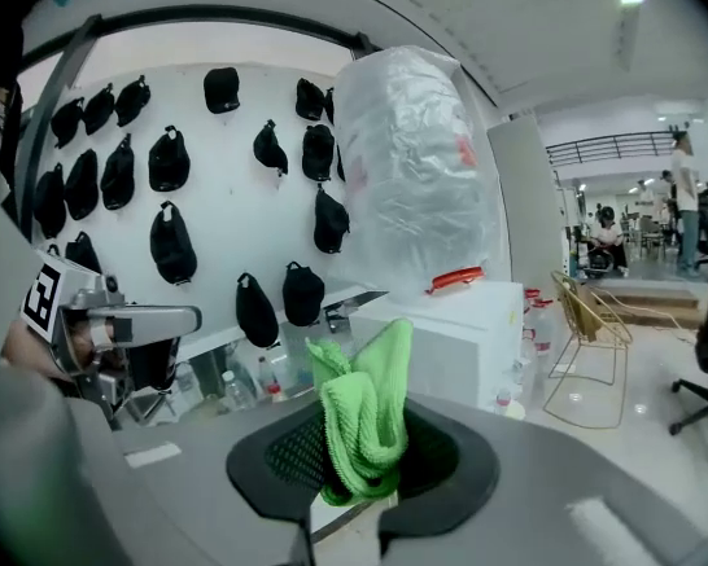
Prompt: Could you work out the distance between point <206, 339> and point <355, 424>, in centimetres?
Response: 73.3 centimeters

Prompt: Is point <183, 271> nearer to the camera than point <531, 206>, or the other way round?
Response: point <183, 271>

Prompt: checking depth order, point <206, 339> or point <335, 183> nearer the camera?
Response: point <206, 339>

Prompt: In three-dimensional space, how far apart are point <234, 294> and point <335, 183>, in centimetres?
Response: 64.1 centimeters

